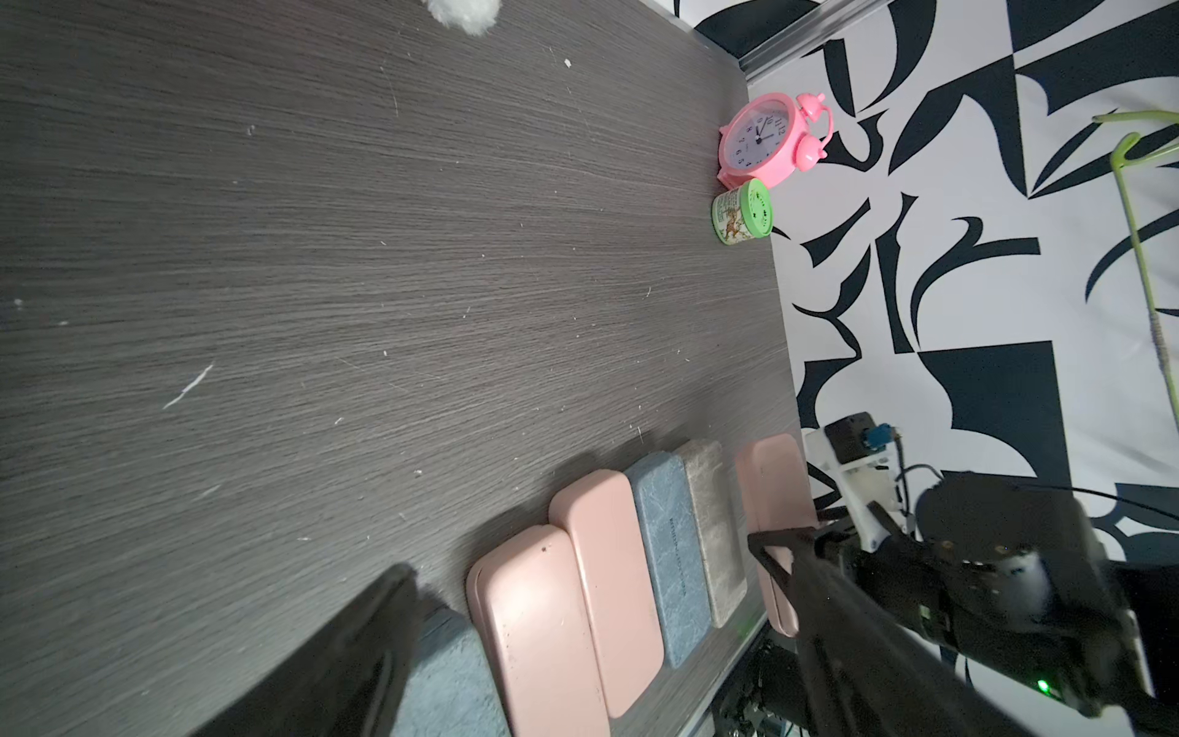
The 3D distance between the pink case at (591, 510) and the green-lidded jar at (743, 210) comes to 15in.
Between the pink alarm clock and the pink case at (591, 510), the lens is nearest to the pink case.
A gripper closing on the green-lidded jar needs an opening of about 3in.
The range from the camera to the green-lidded jar is 20in.
The pink alarm clock has a width of 5in.
